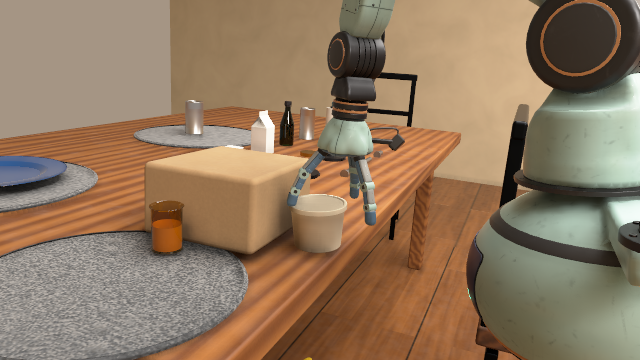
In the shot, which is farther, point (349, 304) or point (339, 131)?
point (349, 304)

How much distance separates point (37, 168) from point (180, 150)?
462 mm

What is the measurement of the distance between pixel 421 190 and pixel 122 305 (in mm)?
2031

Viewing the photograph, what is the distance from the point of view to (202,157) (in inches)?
36.71

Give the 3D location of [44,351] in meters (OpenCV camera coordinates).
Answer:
(-0.304, 0.189, 0.548)

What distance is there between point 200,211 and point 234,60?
4.704m

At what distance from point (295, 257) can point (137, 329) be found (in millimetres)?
308

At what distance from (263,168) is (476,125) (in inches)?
154.94

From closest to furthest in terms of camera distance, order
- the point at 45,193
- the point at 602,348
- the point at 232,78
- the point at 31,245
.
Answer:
the point at 602,348, the point at 31,245, the point at 45,193, the point at 232,78

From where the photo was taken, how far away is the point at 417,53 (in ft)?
14.913

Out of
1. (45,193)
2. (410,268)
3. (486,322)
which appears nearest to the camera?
(486,322)

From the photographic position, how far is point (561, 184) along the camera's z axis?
561 millimetres

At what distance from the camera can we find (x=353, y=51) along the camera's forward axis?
0.768 meters

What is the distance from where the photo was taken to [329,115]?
73.45 inches

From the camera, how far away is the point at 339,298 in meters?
2.276

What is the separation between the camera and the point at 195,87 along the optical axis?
5550 mm

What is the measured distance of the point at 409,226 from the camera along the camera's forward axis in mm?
3297

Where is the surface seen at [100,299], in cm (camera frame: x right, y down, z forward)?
(-29.3, 16.0, 66.3)

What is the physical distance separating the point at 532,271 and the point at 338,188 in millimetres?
781

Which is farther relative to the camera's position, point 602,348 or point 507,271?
point 507,271

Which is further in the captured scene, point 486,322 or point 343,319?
point 343,319

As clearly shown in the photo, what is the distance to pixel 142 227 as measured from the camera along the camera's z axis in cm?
93.6

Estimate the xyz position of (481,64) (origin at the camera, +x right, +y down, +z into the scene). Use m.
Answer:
(1.416, -1.013, 4.356)
